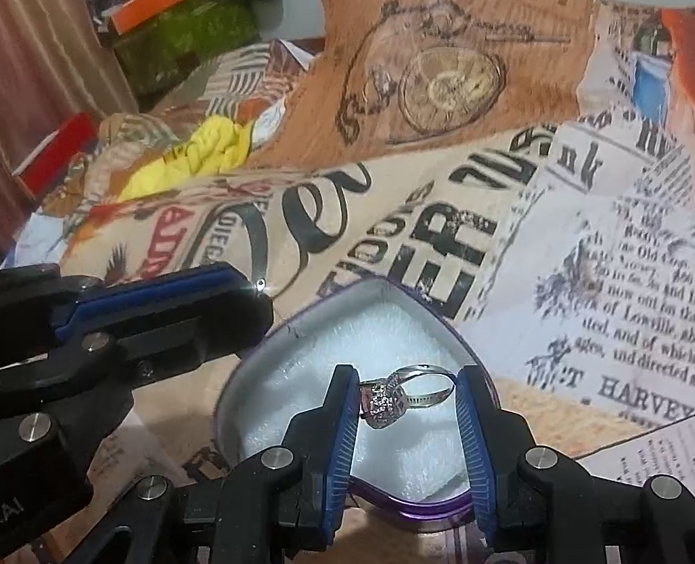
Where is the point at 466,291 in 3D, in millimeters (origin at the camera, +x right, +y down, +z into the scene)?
(58, 5, 201)

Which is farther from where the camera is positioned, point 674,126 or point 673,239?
point 674,126

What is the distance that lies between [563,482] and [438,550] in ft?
0.277

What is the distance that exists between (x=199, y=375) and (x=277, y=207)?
122mm

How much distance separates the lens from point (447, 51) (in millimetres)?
441

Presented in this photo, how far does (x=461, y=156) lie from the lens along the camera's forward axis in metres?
0.255

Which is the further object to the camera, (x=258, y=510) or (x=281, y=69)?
(x=281, y=69)

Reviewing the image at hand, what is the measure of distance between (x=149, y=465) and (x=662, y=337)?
0.247 metres

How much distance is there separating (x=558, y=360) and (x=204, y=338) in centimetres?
14.1

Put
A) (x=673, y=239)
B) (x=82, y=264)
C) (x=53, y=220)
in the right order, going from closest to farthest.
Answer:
(x=673, y=239) < (x=82, y=264) < (x=53, y=220)

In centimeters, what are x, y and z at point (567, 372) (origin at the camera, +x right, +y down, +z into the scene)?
(9.2, 3.9, 15.6)

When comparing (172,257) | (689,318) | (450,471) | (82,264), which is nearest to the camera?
(450,471)

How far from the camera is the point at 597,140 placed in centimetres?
26.0

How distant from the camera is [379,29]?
46.0 cm

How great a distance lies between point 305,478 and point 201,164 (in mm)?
527

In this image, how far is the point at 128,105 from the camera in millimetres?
1535

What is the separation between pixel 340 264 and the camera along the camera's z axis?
8.74 inches

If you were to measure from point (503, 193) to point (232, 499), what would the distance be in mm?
204

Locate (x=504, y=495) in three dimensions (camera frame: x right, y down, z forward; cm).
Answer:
(2.8, 4.1, 6.7)

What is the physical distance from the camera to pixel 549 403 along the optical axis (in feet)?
0.493

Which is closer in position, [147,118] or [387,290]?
[387,290]

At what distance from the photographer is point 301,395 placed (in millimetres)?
156

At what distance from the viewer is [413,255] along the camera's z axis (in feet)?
0.694
